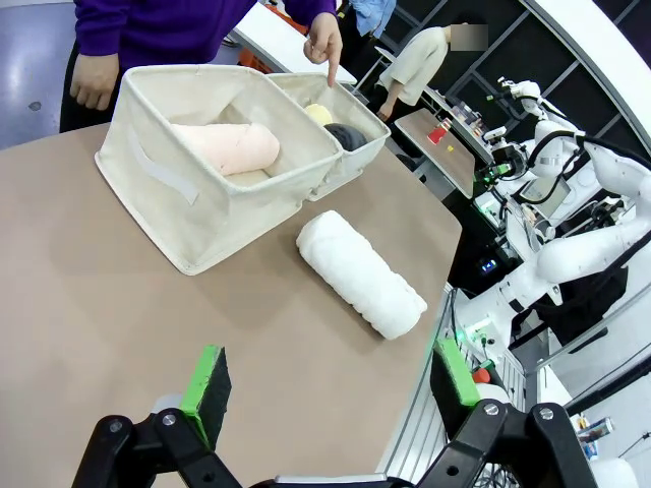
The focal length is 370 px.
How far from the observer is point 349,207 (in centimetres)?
72.8

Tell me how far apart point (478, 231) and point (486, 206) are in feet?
0.590

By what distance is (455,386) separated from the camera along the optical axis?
4.24 inches

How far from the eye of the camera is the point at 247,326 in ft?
1.360

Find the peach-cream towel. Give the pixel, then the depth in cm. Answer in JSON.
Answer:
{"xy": [228, 149], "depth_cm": 50.3}

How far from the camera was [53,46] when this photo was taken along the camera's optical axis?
1461mm

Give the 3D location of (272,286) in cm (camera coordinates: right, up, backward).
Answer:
(-6.8, -4.7, -47.8)

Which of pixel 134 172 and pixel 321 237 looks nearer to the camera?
pixel 134 172

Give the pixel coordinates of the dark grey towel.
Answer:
(348, 137)

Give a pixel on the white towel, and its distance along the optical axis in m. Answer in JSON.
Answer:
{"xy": [360, 273], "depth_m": 0.505}

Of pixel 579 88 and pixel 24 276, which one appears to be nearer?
pixel 24 276

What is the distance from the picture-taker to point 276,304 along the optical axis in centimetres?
46.2

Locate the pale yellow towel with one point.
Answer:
(316, 114)

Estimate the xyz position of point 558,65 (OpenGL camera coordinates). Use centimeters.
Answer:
(272.7, 214.5, -330.6)

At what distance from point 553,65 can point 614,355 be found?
3.264 m

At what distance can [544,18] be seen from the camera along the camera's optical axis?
3130 millimetres

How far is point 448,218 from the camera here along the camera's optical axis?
1.074 meters

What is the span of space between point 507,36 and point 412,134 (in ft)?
9.922

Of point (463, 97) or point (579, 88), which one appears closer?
point (579, 88)

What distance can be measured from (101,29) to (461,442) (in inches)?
25.88

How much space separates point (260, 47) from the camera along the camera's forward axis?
3.683ft
